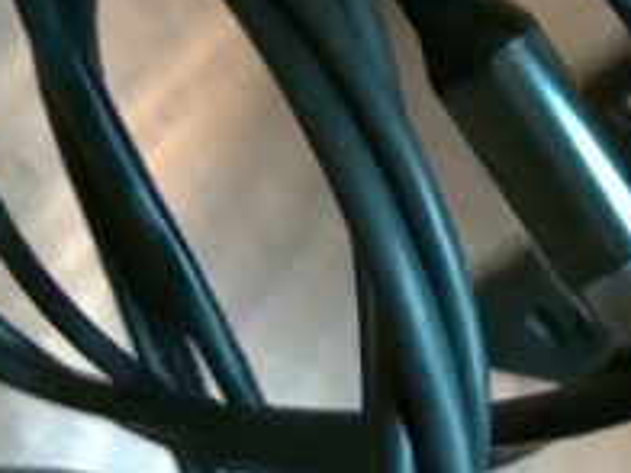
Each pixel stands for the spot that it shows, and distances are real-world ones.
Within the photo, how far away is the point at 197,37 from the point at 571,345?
12.1 cm

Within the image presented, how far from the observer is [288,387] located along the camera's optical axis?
259 mm

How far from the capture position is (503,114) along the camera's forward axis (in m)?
0.092

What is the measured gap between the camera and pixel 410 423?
0.275 feet

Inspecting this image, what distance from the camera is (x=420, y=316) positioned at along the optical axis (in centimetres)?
8.4

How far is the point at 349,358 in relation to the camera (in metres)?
0.269

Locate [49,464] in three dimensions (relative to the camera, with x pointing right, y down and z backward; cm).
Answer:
(-5.5, 4.8, -22.4)

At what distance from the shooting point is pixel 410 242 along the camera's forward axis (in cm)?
8.6

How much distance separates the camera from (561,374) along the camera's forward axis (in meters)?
0.171

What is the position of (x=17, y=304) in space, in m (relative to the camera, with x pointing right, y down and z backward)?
(-0.060, 0.014, -0.221)

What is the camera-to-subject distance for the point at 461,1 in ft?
0.298

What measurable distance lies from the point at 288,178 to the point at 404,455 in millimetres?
178

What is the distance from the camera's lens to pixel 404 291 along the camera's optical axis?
8.4 centimetres

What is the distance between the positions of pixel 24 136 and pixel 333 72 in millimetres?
149

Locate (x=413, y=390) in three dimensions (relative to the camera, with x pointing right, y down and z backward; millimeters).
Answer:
(8, 12, -83)
